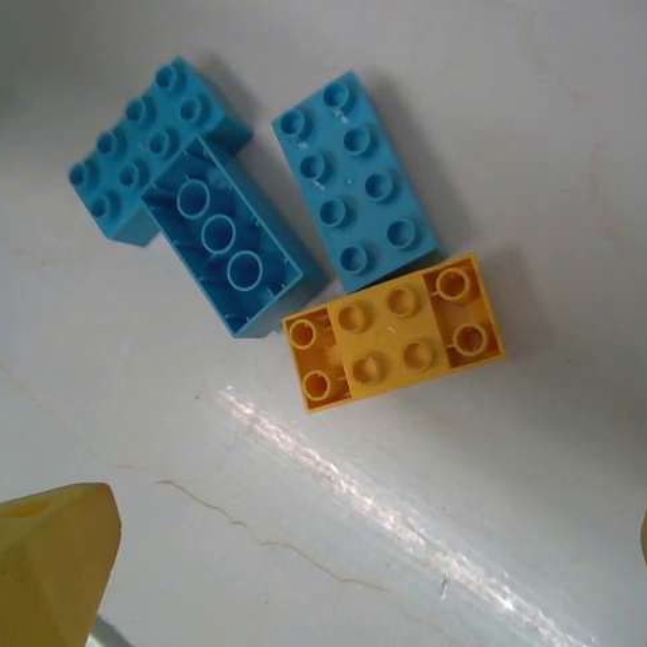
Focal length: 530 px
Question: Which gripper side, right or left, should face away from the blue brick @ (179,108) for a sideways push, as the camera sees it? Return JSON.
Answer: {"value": "right"}

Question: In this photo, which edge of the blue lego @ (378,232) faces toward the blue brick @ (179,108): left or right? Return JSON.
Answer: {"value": "left"}

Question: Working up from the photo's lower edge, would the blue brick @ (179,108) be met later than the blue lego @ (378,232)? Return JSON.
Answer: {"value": "yes"}

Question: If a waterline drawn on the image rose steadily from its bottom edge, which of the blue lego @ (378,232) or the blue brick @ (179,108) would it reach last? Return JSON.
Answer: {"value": "the blue brick"}

